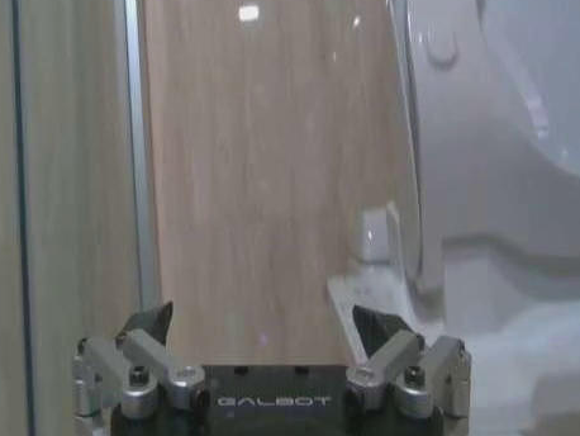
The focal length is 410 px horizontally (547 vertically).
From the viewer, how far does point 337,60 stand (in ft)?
2.73

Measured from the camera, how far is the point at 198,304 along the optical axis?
2.607 feet

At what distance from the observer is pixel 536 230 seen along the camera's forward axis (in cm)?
48.2

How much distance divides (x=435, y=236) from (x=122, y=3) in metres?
0.69

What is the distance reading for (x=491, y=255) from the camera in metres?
0.49

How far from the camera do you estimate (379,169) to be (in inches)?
32.43

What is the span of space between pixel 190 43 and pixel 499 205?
0.62 metres

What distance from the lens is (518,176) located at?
1.511ft

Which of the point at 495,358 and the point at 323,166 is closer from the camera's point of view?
the point at 495,358

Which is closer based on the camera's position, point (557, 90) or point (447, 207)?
point (447, 207)

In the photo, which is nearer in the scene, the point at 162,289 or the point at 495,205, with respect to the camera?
the point at 495,205

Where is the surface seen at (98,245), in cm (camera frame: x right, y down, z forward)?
(-34.6, 3.7, 70.5)

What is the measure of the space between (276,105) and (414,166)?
1.361ft

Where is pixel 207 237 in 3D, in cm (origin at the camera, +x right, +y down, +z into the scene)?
(-16.8, 2.8, 80.4)

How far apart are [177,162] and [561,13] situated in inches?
25.37

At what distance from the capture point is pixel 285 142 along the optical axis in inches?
32.31

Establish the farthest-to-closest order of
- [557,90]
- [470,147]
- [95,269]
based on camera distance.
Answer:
[95,269], [557,90], [470,147]

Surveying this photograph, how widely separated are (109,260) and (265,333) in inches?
12.18

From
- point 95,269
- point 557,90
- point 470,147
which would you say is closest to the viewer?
point 470,147

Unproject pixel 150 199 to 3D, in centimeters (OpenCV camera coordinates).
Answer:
(-28.2, -2.8, 79.3)

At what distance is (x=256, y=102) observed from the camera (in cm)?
82.3

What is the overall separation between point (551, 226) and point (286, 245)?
0.44m

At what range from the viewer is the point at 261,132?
820mm
